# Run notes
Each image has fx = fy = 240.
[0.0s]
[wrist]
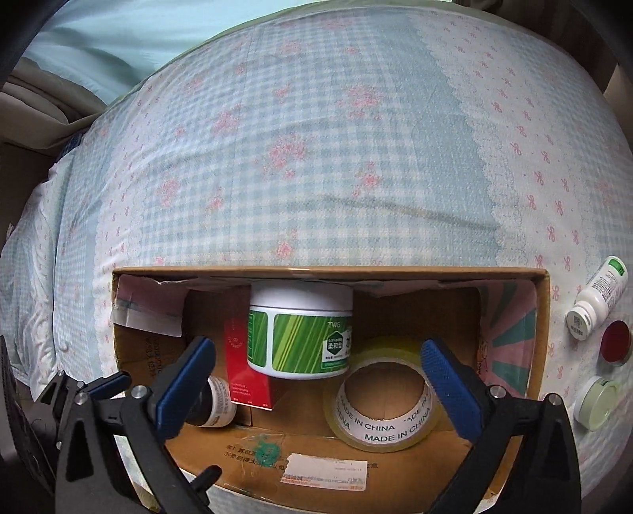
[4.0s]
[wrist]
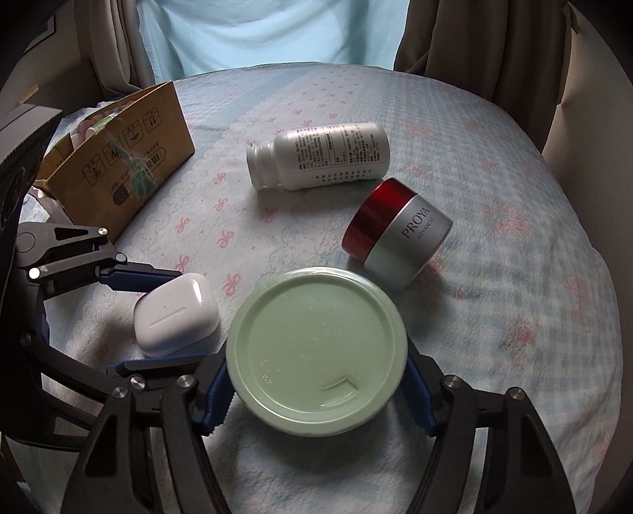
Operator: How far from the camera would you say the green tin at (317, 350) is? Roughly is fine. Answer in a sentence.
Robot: The distance from the camera to the green tin at (317, 350) comes out to 0.09 metres.
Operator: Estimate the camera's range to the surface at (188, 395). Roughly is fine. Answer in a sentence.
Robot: The surface at (188, 395) sits 0.07 metres from the camera.
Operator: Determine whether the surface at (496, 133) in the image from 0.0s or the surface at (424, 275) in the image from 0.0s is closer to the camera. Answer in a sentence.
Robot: Depth-wise, of the surface at (496, 133) in the image from 0.0s and the surface at (424, 275) in the image from 0.0s, the nearer is the surface at (424, 275) in the image from 0.0s.
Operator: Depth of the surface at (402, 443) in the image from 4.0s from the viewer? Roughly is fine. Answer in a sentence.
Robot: The photo places the surface at (402, 443) in the image from 4.0s at a depth of 0.09 metres.
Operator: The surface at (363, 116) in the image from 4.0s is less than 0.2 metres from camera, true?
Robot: no
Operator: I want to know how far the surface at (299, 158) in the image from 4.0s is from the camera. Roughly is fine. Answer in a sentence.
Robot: The distance from the camera to the surface at (299, 158) in the image from 4.0s is 0.16 metres.
